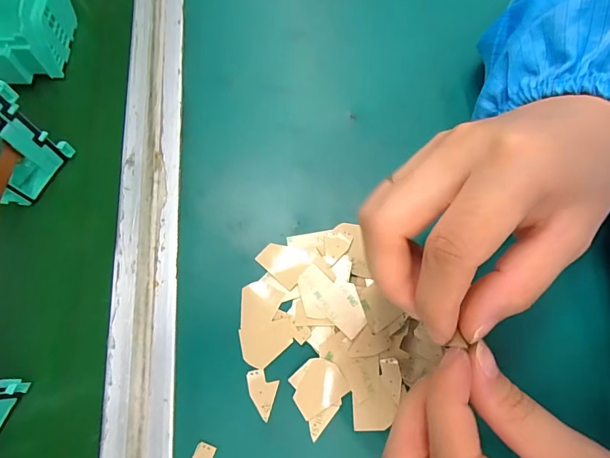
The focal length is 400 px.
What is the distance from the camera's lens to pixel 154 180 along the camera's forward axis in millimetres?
258

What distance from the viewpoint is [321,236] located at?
0.249 meters

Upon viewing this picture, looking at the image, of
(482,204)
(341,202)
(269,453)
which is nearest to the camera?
(482,204)

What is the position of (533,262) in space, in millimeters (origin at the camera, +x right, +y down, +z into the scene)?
(84, 12, 145)

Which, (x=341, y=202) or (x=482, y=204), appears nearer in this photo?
(x=482, y=204)

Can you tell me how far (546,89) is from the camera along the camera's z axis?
0.609ft

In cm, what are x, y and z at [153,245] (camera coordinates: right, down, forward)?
(-9.3, 1.0, 24.6)

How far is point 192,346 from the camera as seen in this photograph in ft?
0.760

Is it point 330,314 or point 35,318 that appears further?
point 35,318

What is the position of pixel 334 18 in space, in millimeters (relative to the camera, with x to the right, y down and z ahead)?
(23, -162, 308)

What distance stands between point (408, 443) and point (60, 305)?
0.238 meters

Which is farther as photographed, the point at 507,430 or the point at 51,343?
the point at 51,343

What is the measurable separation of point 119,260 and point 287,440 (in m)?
0.143

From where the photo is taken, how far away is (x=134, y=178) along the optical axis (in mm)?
260

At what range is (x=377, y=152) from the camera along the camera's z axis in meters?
0.264

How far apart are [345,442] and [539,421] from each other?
0.106m

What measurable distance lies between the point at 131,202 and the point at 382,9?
0.784 ft

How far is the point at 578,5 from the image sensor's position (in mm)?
181

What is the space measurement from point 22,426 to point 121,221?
0.133 metres

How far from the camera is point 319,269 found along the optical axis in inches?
9.40

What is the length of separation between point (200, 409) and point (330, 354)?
0.253 ft

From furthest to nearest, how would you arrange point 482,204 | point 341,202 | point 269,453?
1. point 341,202
2. point 269,453
3. point 482,204

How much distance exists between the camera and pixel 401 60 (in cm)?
30.5
